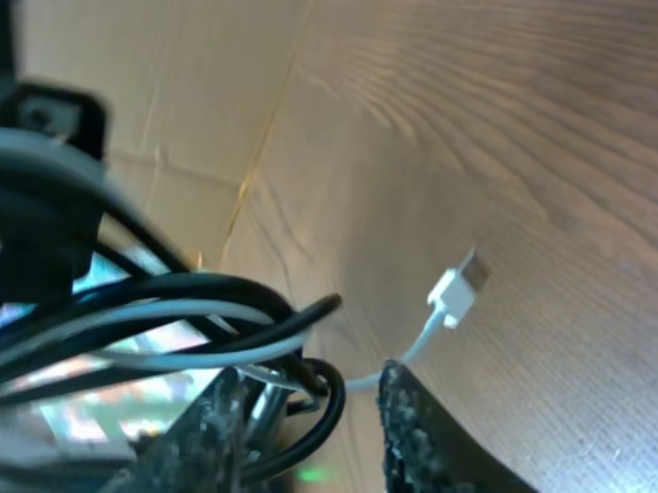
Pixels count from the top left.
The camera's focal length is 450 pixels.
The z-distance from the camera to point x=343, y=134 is 0.551 m.
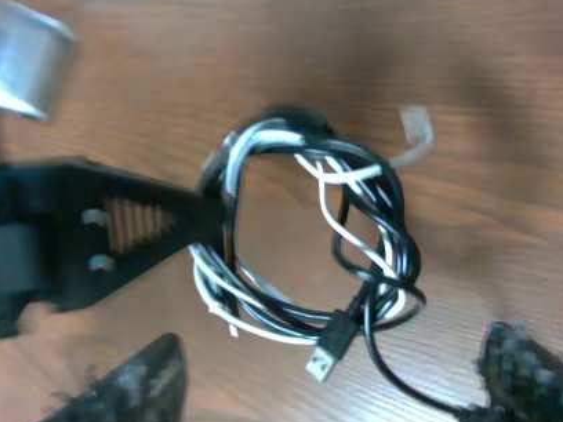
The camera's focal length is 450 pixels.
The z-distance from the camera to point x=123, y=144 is 0.551 m.
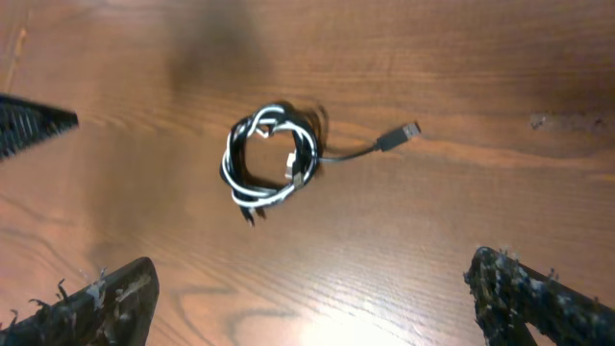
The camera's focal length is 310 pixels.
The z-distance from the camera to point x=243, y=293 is 0.364 m.
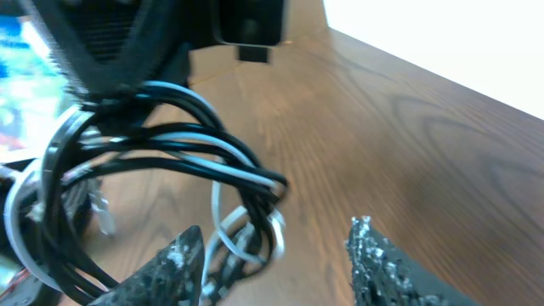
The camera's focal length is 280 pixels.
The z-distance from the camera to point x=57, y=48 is 0.094 m.
